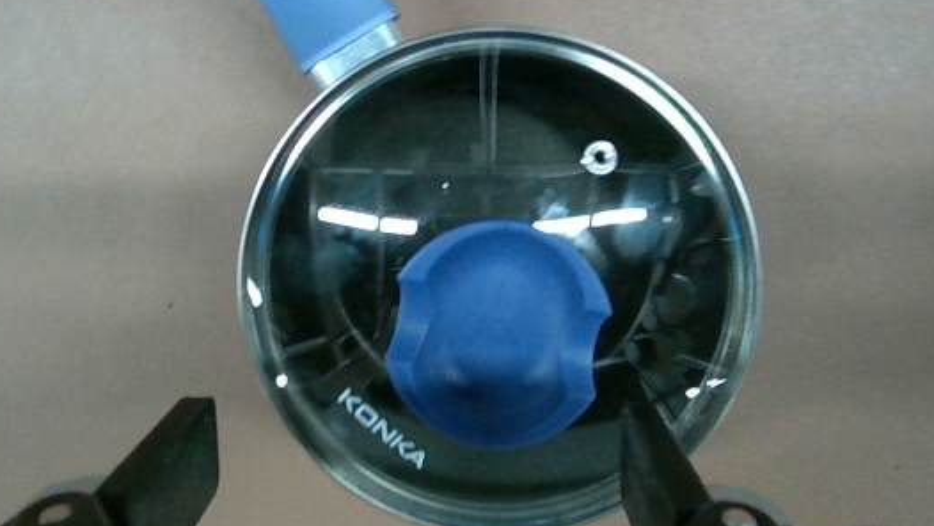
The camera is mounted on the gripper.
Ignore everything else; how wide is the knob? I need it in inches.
2.1 inches
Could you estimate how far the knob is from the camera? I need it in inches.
7.3 inches
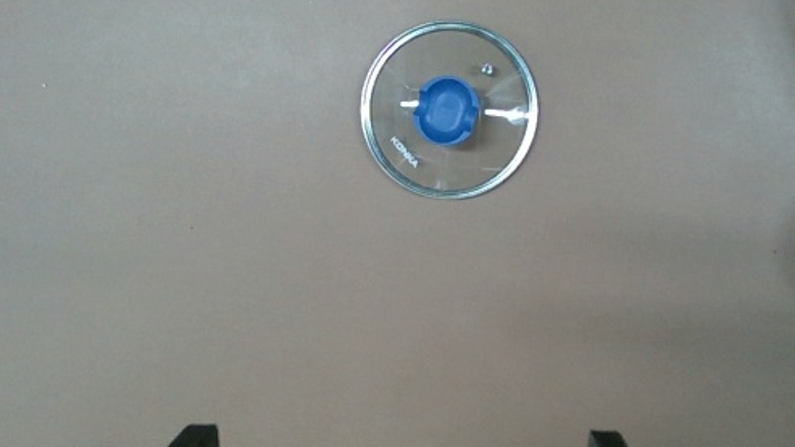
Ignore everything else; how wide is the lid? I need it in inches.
6.7 inches
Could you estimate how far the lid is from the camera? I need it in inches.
22.0 inches
